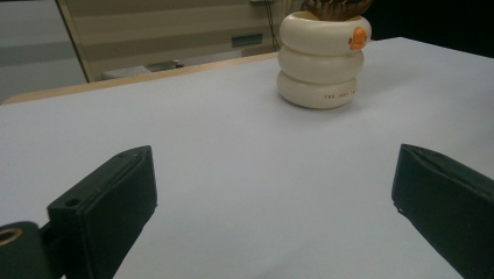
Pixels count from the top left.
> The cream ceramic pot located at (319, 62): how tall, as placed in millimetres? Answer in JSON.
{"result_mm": 98}
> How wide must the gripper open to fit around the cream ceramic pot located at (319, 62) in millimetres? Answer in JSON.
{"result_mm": 96}
